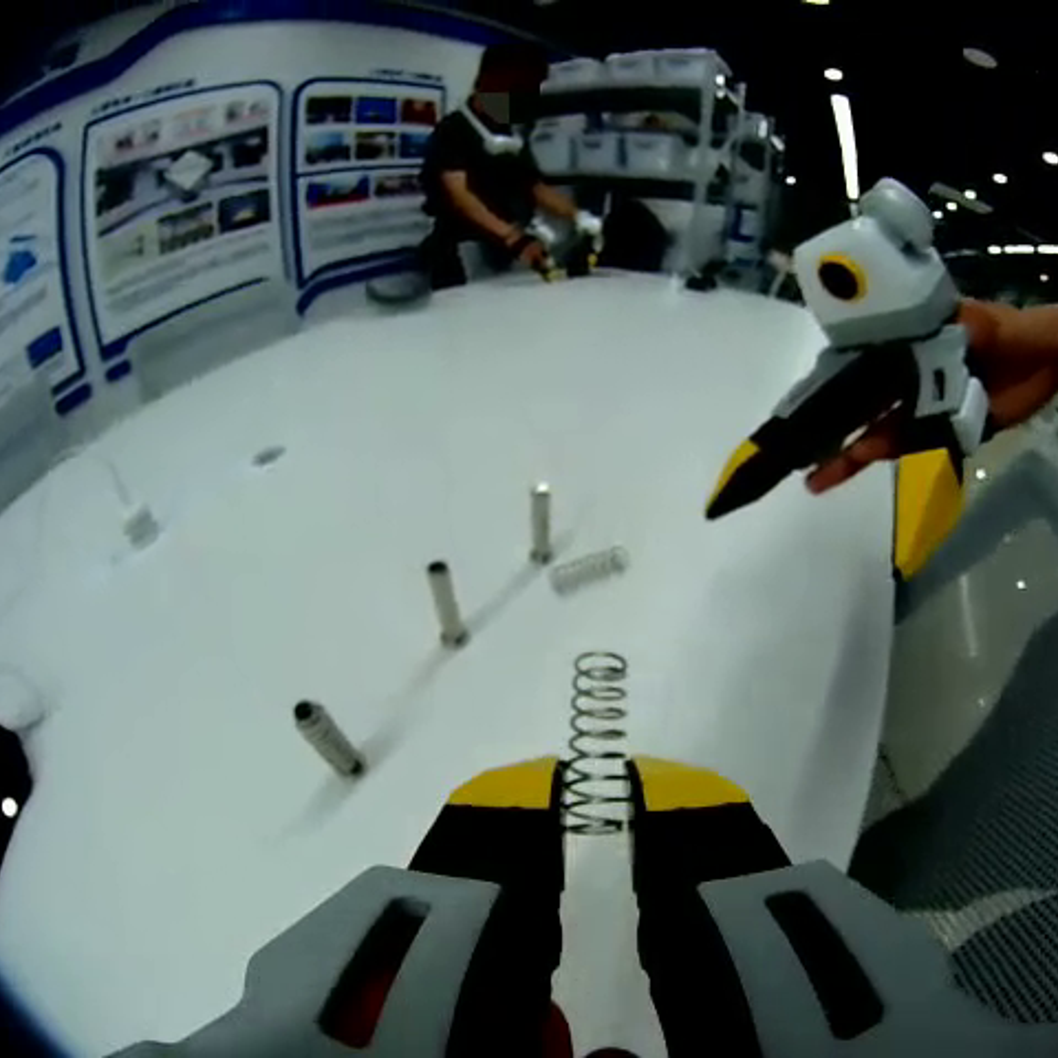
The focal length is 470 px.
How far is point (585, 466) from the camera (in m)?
0.42
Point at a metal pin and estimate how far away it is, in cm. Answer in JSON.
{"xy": [316, 726], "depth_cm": 15.9}
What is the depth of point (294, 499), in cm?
36.2
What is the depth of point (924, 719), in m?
0.23
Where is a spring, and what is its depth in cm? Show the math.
Pixel: (605, 563)
Opposite edges: (551, 583), (627, 554)
Span in the image = sqrt((627 - 551)^2 + (583 - 554)^2) = 81 px
Actual span: about 5.6 cm
Depth = focal length * actual span / span in the image = 470 * 5.6 / 81 = 32.5 cm
